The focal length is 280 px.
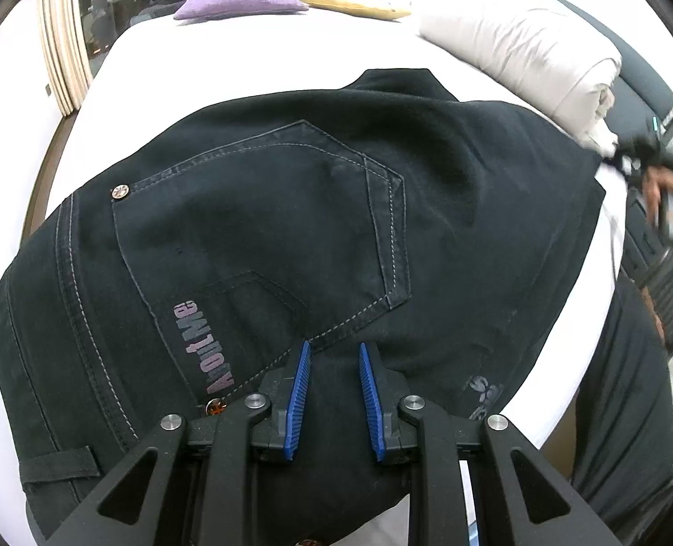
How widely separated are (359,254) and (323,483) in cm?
11.0

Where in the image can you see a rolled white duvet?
(531, 55)

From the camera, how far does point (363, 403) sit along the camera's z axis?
11.2cm

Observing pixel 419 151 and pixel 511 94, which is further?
pixel 511 94

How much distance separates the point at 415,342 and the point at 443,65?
23.68 inches

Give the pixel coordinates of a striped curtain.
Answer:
(62,55)

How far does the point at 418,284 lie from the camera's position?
0.462 feet

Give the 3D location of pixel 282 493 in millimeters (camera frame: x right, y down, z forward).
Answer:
(-23, 92, 87)

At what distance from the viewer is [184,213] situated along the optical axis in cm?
12.9

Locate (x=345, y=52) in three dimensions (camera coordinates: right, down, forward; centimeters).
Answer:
(1.5, -36.0, 34.8)

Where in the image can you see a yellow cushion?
[351, 4]

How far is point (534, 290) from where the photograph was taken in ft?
0.492

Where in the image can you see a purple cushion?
(237, 5)

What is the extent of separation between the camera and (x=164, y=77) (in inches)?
9.67

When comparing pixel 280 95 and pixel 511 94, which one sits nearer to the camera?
pixel 280 95

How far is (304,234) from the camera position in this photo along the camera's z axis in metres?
0.139

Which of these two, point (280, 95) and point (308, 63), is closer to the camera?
point (280, 95)

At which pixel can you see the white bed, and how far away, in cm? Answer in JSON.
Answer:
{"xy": [234, 73], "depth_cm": 25.3}

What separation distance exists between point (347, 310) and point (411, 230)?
0.197 ft

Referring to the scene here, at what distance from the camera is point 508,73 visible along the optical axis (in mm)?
490

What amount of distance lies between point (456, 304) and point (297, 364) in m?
0.091

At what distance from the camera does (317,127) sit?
165 millimetres
